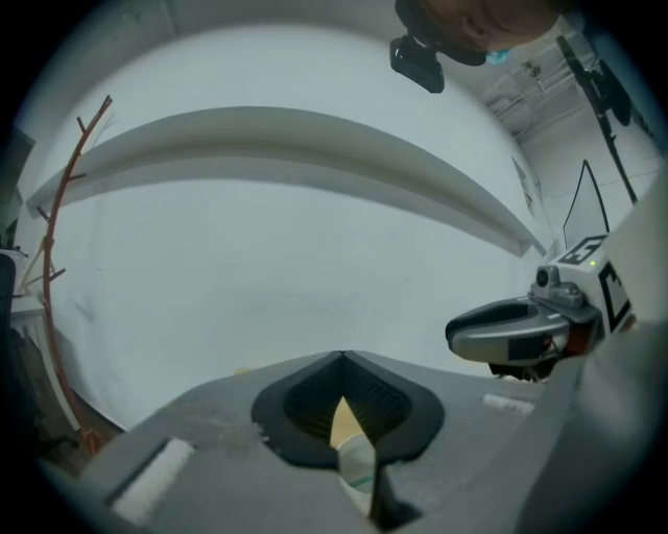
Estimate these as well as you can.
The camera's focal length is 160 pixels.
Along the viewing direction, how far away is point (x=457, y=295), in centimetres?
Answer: 60.7 cm
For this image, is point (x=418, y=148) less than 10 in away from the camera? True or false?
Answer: false
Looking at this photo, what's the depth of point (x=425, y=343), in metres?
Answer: 0.546 m
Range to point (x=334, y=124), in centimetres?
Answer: 35.5 cm
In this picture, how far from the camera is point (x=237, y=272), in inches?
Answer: 15.8 in
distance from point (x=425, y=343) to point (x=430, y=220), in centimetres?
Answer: 50.5 cm
